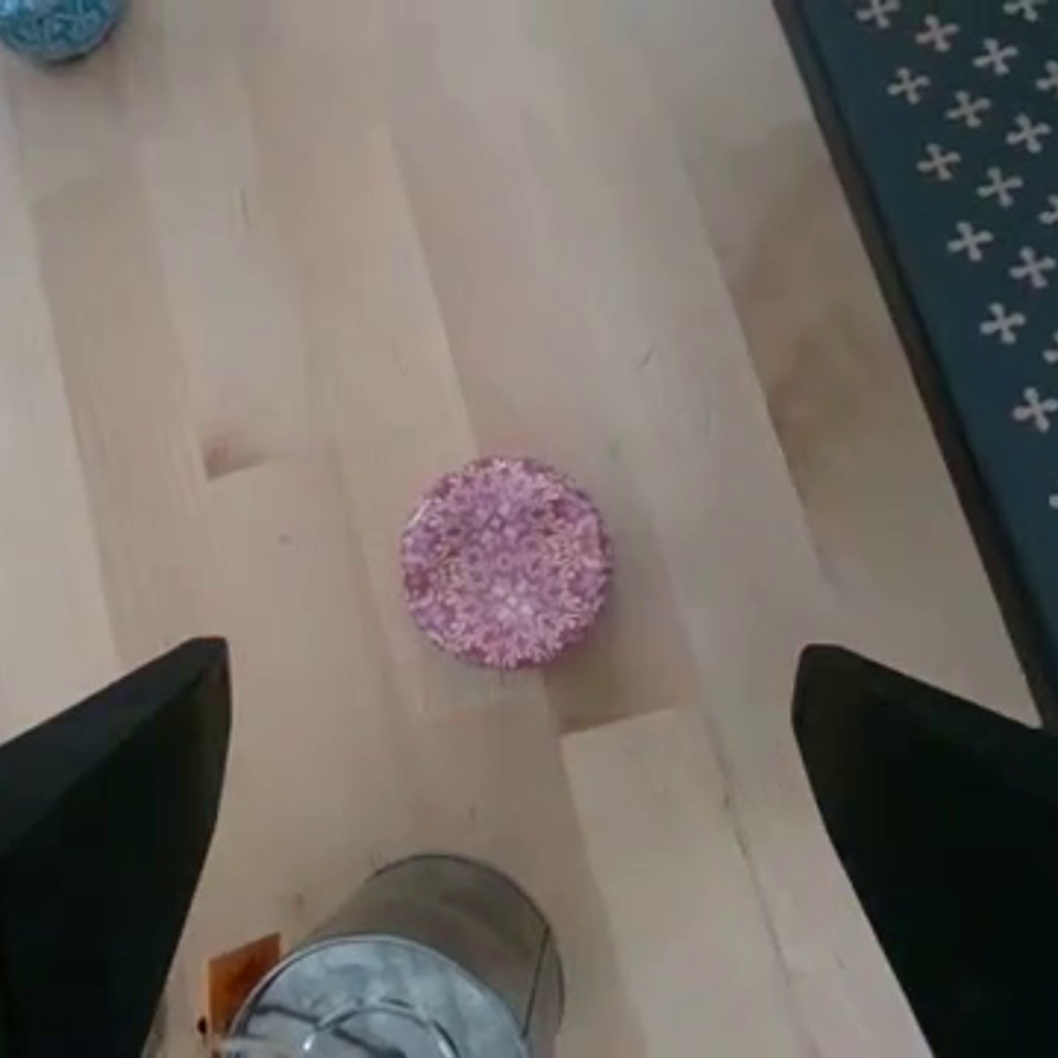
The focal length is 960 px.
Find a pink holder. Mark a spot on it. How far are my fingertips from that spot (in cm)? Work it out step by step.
Where the fingertips would meet: pixel (526, 686), depth: about 10.9 cm
Pink holder: pixel (506, 559), depth: about 27.5 cm
Forward = object depth - fingertip depth = 27.5 - 10.9 = 16.6 cm
Right of the fingertips: about 1.0 cm
Down from the fingertips: about -0.8 cm
Distance = sqrt(forward^2 + right^2 + down^2) = sqrt(16.6^2 + 1.0^2 + (-0.8)^2) = 16.6 cm
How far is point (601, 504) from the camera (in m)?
0.310
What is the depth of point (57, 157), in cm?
36.5
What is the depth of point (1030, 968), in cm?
7.1
